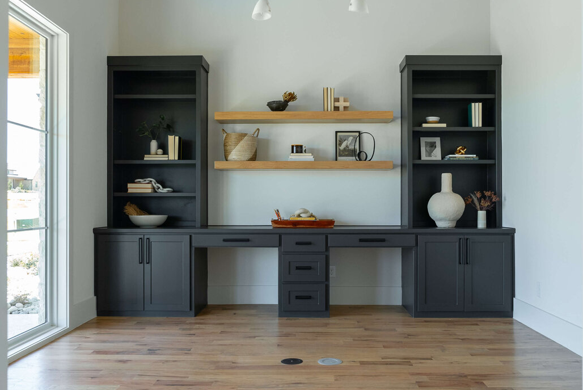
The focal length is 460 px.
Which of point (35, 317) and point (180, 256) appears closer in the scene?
point (35, 317)

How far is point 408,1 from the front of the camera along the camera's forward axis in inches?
188

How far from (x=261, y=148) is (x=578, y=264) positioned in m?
2.97

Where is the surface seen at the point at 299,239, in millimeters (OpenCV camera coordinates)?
(75, 399, 4172)

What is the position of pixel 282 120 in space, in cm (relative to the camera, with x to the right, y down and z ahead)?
(-9, -75, 470)

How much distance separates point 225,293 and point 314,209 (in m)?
1.25

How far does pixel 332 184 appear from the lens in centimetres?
475

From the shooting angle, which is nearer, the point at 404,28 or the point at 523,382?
the point at 523,382

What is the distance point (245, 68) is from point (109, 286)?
8.22ft

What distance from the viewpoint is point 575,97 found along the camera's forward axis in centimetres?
319

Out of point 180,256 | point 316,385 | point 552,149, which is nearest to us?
point 316,385

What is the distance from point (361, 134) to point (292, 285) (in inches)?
67.0

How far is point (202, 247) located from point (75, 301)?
1160mm

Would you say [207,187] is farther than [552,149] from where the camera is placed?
Yes

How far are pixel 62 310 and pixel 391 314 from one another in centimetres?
284

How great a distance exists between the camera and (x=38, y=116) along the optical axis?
3604 mm

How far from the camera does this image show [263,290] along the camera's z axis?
4.75 m

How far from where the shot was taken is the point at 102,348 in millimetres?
3291

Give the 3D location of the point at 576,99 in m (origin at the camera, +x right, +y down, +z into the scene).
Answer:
(1.98, -0.66, 3.19)

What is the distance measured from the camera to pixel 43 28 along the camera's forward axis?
3673mm

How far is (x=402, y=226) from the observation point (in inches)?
178

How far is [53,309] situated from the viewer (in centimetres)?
372

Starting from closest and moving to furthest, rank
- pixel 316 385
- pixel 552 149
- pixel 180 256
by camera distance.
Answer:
pixel 316 385
pixel 552 149
pixel 180 256
